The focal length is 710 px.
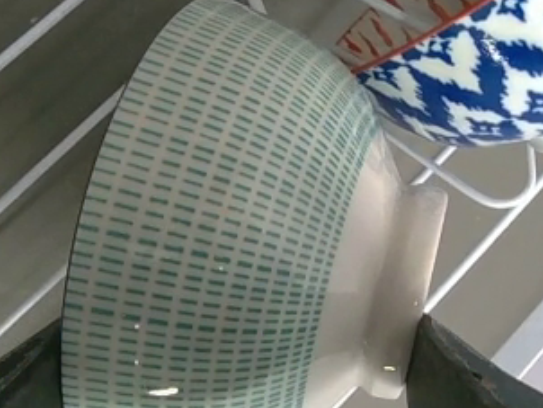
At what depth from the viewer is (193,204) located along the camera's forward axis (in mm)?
119

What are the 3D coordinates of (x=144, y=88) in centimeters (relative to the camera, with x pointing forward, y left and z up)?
(12.4, 2.2, 2.0)

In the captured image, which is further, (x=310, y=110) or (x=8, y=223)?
(x=8, y=223)

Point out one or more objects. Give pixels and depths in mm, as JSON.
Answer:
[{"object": "green bowl", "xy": [229, 247], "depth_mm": 119}]

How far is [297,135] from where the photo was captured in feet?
0.422

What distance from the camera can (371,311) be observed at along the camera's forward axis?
134 millimetres

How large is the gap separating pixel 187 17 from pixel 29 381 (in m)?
0.073

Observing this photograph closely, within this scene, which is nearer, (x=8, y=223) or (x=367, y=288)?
(x=367, y=288)

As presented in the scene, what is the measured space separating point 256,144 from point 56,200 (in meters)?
0.099

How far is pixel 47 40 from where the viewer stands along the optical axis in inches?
7.03

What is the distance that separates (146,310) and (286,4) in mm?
133

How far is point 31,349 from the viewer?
11.9cm

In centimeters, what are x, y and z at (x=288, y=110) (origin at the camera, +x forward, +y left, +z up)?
(13.0, -0.3, 1.7)

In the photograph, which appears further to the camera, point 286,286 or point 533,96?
point 533,96

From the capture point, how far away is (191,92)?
0.125 m

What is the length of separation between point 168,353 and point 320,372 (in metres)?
0.030

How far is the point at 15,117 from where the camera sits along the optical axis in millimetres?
182

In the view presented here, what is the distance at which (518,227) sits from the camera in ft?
1.556
